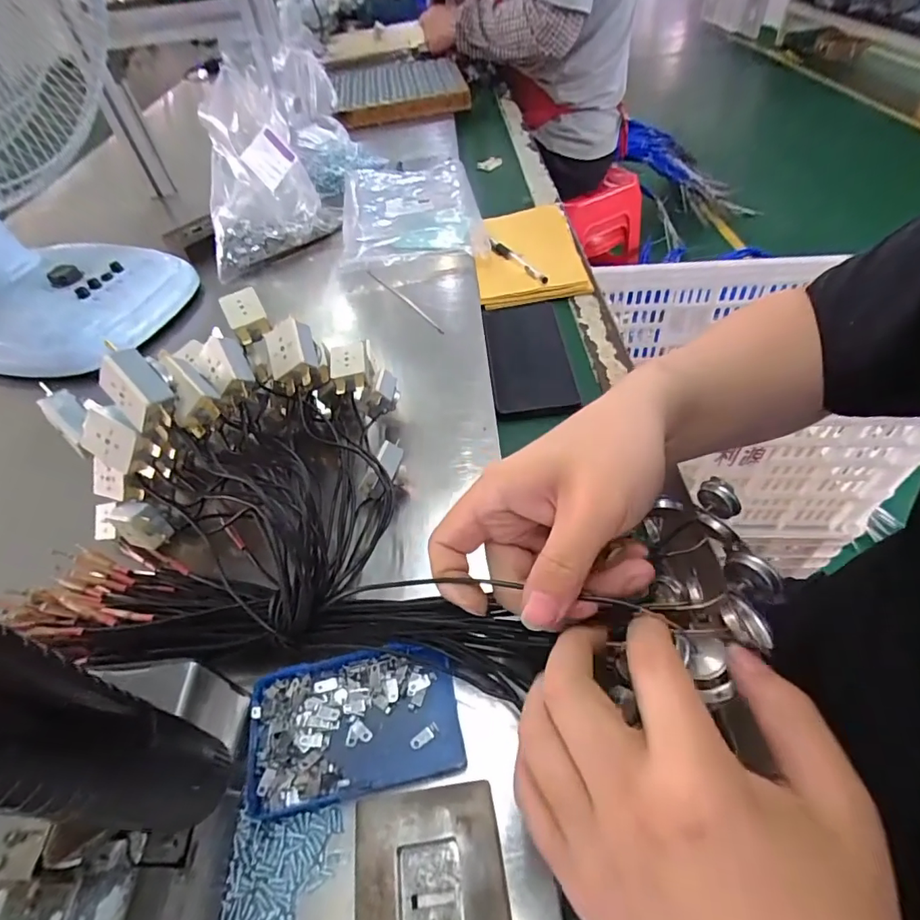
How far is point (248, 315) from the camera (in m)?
0.351
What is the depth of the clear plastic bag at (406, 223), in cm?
67.8
